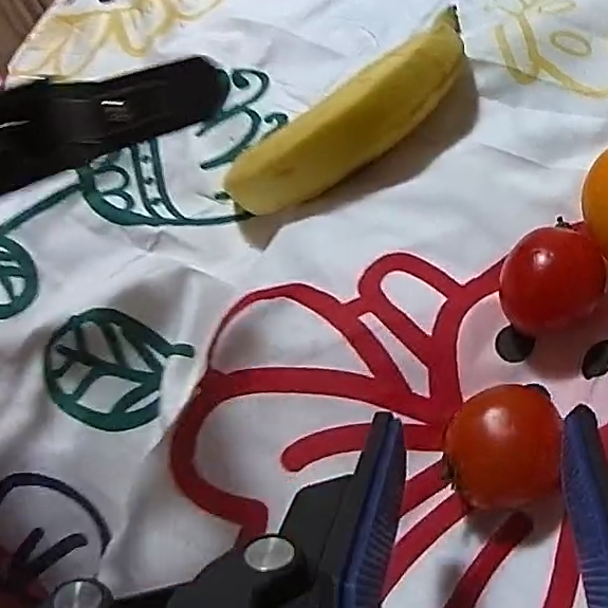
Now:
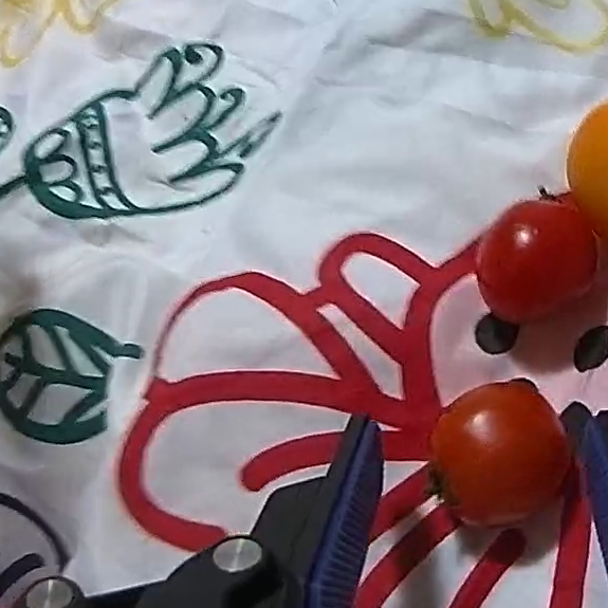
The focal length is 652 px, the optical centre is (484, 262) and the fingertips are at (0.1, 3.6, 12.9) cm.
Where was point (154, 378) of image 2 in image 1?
[207, 370]
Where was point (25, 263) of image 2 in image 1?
[80, 265]
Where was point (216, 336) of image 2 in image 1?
[263, 337]
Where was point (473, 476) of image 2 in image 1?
[484, 467]
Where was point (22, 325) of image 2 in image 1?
[77, 321]
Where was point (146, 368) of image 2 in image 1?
[198, 364]
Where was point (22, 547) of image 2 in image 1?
[68, 527]
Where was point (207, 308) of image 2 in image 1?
[256, 313]
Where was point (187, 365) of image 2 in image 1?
[237, 360]
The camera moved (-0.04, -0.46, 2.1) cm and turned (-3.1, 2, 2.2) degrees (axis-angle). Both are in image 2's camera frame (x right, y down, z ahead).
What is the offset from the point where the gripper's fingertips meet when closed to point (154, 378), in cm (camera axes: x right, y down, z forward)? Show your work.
In image 1: (207, 370)
Lens distortion: too large to triangulate
Depth ≈ 14.2 cm
Right of the camera ≈ -8.0 cm
Down from the camera ≈ 2.8 cm
From the fingertips = (right, down, depth) − fingertips = (-8.0, 2.8, 14.2) − (0.1, 3.6, 12.9) = (-8.1, -0.8, 1.3) cm
Would the fingertips close on that exact spot? no
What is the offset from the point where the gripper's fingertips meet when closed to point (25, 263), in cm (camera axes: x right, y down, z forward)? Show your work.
In image 1: (80, 265)
Lens distortion: too large to triangulate
Depth ≈ 19.1 cm
Right of the camera ≈ -16.4 cm
Down from the camera ≈ 0.0 cm
From the fingertips = (right, down, depth) − fingertips = (-16.4, 0.0, 19.1) − (0.1, 3.6, 12.9) = (-16.5, -3.6, 6.2) cm
Would the fingertips close on that exact spot? no
